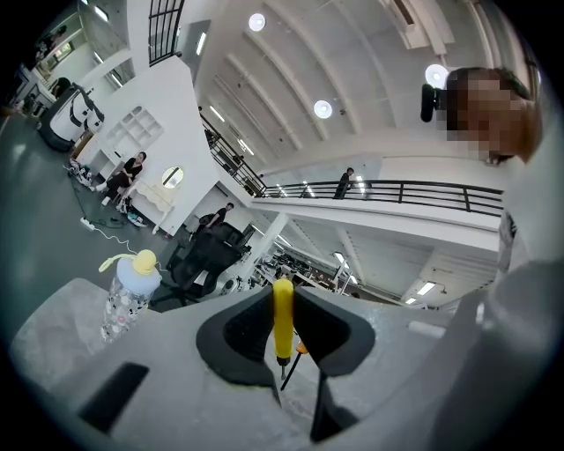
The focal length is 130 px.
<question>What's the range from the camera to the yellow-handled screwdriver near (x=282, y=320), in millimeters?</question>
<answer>101 mm</answer>
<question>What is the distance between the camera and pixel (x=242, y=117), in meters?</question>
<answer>5.838 m</answer>
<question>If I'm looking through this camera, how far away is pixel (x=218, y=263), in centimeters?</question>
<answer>128.3 cm</answer>
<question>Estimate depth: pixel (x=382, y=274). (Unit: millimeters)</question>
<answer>3834 mm</answer>
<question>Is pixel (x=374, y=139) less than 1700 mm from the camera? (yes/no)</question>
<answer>No</answer>
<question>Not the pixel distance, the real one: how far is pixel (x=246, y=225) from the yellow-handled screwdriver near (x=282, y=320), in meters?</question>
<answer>6.553 m</answer>
